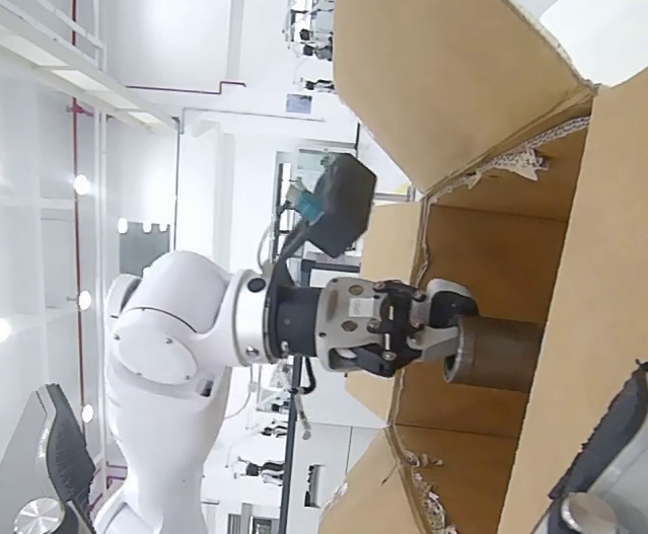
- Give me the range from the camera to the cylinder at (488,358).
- 0.34 metres
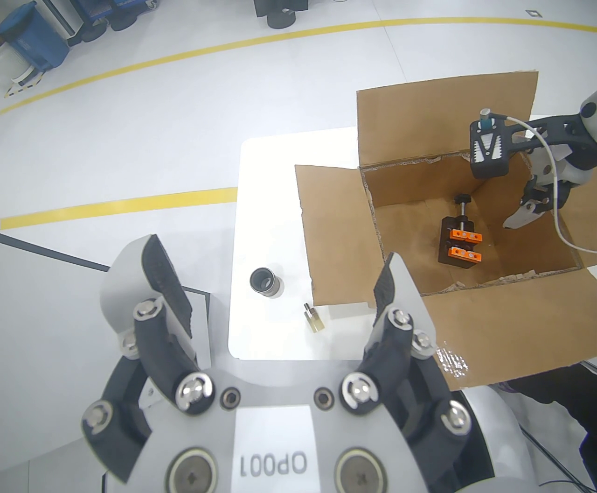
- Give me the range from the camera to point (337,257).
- 0.32 metres
